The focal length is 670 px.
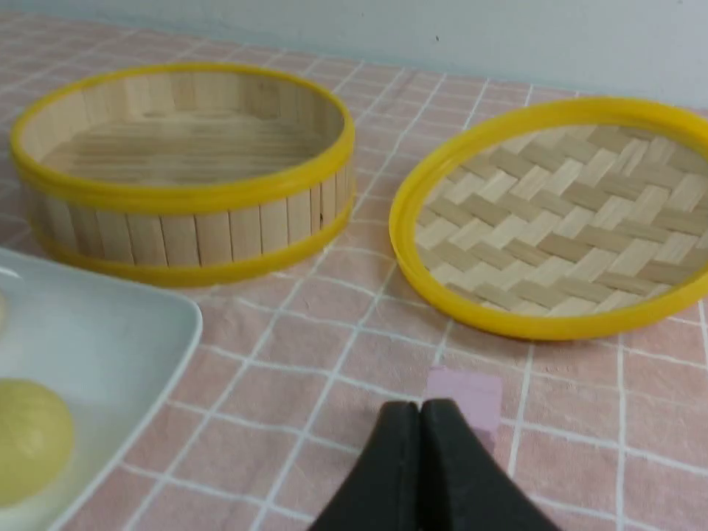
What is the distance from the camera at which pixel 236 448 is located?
309 mm

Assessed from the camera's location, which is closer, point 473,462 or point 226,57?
point 473,462

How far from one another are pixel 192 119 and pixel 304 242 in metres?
0.188

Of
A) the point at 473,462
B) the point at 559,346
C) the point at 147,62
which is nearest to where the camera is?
the point at 473,462

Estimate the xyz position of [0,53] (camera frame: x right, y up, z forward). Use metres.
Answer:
(-0.389, 0.234, 0.767)

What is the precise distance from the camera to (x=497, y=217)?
1.500 ft

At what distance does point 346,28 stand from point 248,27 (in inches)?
4.96

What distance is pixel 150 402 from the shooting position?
12.44 inches

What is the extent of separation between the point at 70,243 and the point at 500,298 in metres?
0.258

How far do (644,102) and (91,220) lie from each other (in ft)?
1.220

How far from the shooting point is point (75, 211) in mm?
393

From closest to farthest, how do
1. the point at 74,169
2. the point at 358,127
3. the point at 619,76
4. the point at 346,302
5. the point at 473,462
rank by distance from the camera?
the point at 473,462 < the point at 346,302 < the point at 74,169 < the point at 358,127 < the point at 619,76

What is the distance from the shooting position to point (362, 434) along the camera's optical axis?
31.7cm

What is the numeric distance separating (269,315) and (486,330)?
0.407 ft

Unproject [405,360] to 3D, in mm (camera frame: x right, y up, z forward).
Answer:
(28, -51, 357)

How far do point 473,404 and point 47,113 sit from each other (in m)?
0.372

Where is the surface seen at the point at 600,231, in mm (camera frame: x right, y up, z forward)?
(158, 22, 421)

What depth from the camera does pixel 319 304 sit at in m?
0.395

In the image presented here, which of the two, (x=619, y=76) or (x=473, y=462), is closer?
(x=473, y=462)

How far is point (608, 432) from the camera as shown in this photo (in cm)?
31.6

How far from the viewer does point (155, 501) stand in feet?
0.934

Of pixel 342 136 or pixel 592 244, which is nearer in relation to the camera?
pixel 592 244

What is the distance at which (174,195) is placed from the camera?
378mm
